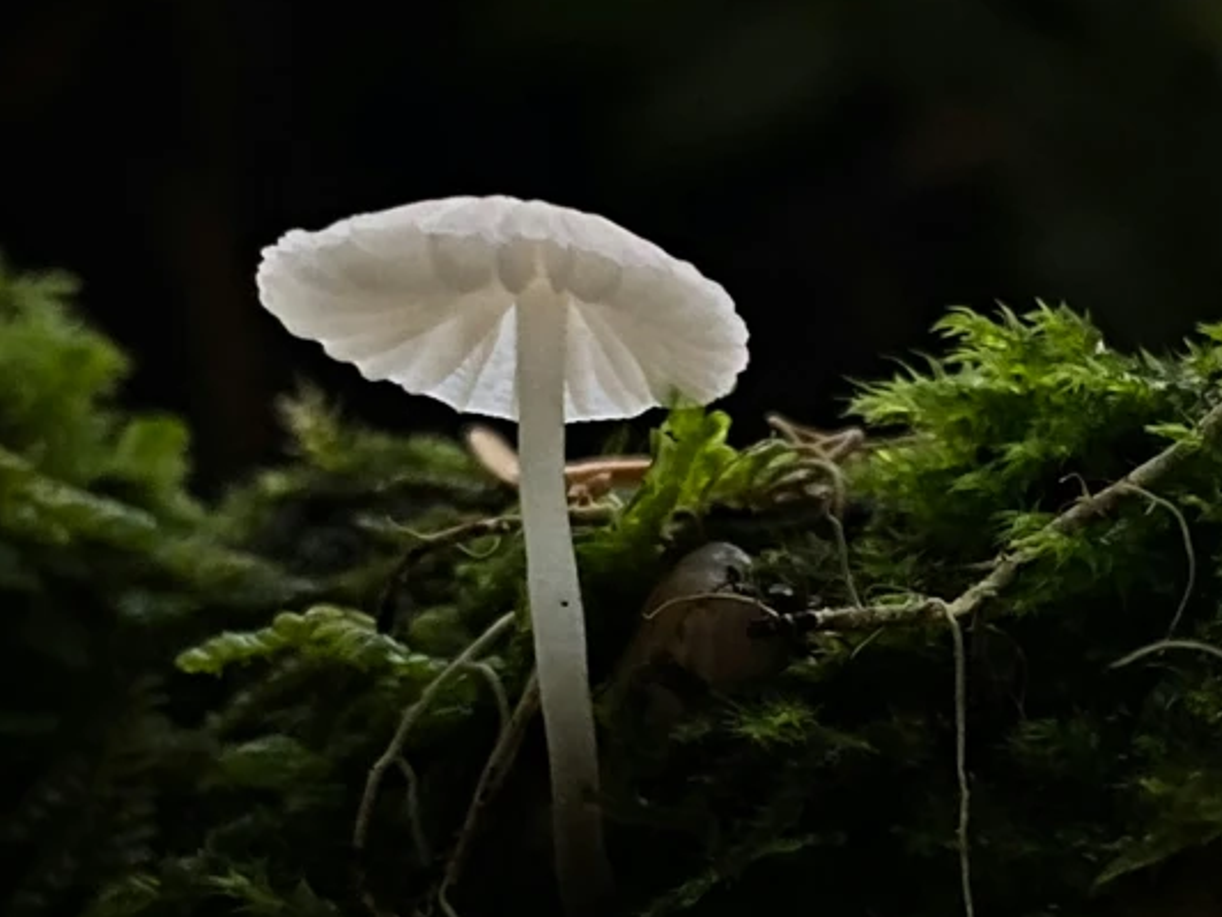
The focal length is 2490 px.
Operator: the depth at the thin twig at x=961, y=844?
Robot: 10.4 cm
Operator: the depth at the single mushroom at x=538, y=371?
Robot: 11.3 cm
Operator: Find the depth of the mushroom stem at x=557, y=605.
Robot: 11.1 cm
